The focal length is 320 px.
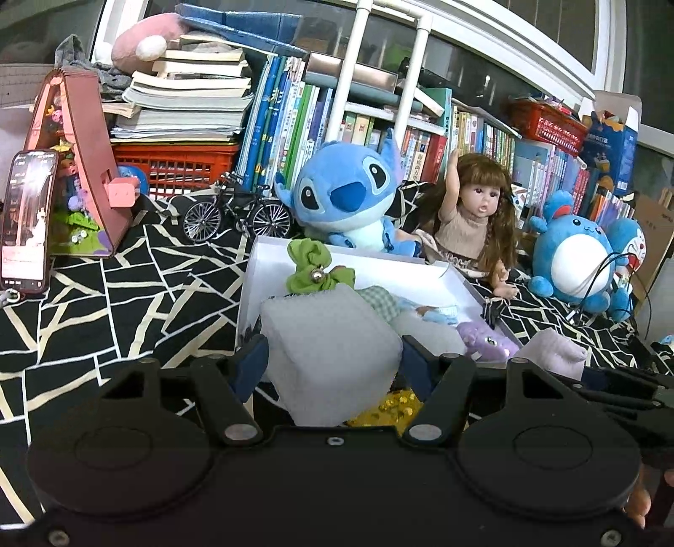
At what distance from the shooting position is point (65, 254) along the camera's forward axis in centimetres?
30.5

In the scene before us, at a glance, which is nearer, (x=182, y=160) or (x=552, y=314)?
(x=182, y=160)

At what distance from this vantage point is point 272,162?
0.478 meters

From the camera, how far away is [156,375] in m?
0.078

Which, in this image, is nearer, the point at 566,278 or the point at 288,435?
the point at 288,435

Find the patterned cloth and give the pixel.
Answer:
[126,294]

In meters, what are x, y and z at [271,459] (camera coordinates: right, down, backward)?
(-0.012, 0.037, -0.052)

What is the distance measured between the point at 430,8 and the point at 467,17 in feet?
0.323

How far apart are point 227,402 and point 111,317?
25.4cm

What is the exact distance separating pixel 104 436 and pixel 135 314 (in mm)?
255

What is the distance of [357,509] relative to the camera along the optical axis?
0.129 ft

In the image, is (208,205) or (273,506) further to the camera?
(208,205)

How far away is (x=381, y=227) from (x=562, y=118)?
1.958 ft

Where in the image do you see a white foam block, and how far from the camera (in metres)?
(329, 349), 0.137 metres

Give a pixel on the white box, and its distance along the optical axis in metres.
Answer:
(453, 280), 0.454 metres

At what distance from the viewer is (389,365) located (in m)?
0.138

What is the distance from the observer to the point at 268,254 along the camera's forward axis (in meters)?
0.417

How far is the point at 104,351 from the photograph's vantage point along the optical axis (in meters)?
0.207

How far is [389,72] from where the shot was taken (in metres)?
0.487

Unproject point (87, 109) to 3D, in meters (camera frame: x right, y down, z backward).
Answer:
(-0.316, -0.199, -0.270)
